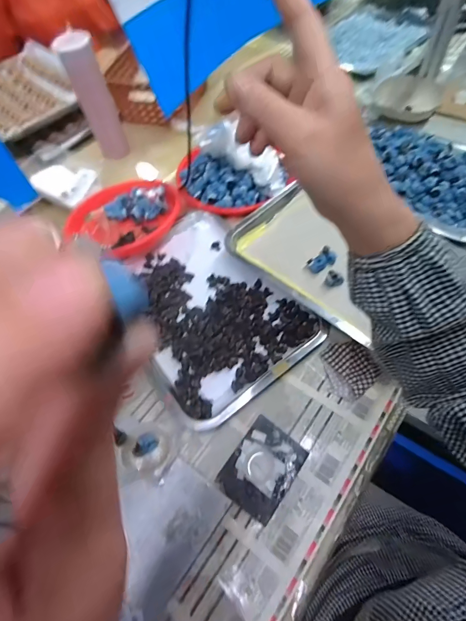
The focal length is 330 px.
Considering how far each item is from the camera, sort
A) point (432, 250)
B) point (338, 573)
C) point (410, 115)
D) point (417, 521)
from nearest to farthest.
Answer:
point (432, 250)
point (338, 573)
point (417, 521)
point (410, 115)

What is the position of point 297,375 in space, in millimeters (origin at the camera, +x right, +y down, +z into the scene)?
(93, 94, 463)

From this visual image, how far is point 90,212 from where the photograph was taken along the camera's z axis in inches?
26.17

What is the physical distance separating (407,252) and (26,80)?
3.473 feet

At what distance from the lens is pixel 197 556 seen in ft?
1.169

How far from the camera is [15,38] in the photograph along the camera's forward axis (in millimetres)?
1066

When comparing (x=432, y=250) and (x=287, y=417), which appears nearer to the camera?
(x=432, y=250)

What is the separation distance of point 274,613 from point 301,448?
16.7 centimetres

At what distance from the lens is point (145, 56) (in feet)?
2.080

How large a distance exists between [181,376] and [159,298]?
0.147 m

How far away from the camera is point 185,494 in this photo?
38.4cm

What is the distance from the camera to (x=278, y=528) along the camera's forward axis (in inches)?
14.47

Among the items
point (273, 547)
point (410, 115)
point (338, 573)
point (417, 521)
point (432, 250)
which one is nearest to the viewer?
point (432, 250)

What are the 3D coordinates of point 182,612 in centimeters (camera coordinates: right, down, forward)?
(-5.3, 32.0, 33.5)

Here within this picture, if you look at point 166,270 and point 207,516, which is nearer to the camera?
point 207,516

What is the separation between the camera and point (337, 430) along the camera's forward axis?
41.9 cm

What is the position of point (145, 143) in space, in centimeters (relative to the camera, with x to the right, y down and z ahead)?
(-20.8, -39.5, 80.4)

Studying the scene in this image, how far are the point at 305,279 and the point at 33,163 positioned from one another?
67.3 cm

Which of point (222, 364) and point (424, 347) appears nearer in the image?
point (424, 347)

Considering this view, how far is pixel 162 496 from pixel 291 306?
31.8 centimetres

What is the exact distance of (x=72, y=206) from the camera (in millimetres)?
671

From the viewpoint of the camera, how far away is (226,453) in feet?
1.367

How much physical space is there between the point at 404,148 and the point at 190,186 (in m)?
0.411
